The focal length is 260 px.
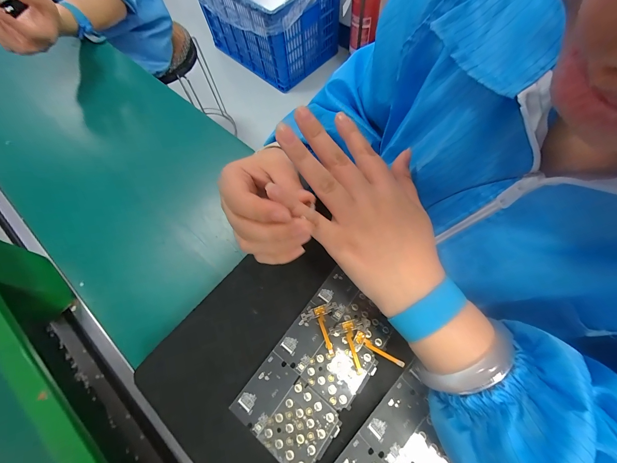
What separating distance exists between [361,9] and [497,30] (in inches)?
48.70

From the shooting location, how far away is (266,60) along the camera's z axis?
134.2 centimetres

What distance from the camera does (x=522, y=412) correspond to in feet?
0.504

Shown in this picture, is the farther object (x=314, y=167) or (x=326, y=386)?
(x=326, y=386)

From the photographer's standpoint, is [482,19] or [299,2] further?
[299,2]

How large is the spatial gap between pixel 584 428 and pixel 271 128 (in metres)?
1.949

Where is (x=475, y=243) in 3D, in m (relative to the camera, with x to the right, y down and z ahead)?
(0.136, 0.010, 0.213)

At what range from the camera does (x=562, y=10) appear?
0.427 ft

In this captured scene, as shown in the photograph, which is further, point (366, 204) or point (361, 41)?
point (361, 41)

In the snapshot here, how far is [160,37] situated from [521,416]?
1.099 m

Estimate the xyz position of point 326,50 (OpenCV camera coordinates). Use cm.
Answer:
(9.6, -98.4, 142.8)

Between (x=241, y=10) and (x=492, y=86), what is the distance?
56.07 inches

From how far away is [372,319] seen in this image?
24.6cm

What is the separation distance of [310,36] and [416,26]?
1.350 meters

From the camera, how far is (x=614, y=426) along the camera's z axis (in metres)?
0.139

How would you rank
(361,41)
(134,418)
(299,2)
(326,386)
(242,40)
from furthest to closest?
(242,40) > (361,41) > (299,2) > (134,418) > (326,386)

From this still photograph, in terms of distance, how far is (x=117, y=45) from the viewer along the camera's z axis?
27.43 inches

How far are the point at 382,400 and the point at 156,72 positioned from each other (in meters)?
1.046

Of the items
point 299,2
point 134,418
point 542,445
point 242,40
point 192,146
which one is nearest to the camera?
point 542,445

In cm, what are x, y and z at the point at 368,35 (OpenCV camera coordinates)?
(27.3, -88.6, 118.8)

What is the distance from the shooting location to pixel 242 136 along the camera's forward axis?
1883 mm

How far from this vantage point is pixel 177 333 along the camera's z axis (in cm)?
25.7

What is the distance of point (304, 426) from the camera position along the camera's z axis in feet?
0.698
